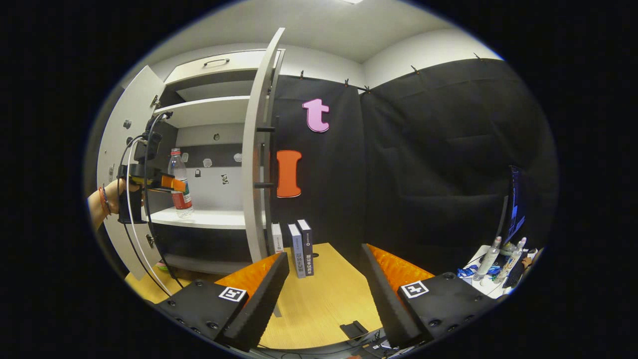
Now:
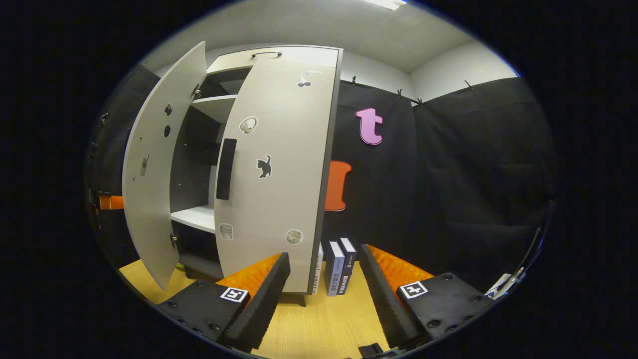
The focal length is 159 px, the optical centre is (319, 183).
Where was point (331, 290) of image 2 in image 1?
[299, 271]
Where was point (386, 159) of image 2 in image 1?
[335, 144]
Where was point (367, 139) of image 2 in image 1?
[314, 127]
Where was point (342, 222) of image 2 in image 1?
[297, 206]
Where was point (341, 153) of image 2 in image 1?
[290, 142]
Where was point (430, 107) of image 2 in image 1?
[376, 93]
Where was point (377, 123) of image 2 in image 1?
[323, 112]
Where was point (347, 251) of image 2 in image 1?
[303, 230]
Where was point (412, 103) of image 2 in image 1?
[360, 91]
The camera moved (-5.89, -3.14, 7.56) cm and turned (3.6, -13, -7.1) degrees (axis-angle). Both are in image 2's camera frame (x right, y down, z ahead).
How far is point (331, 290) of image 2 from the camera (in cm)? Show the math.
Same point in image 1: (299, 271)
Lens distortion: too large to triangulate
Depth by eye ≈ 52.4 cm
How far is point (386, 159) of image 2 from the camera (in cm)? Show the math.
Same point in image 1: (335, 144)
Lens distortion: too large to triangulate
Depth by eye ≈ 96.2 cm
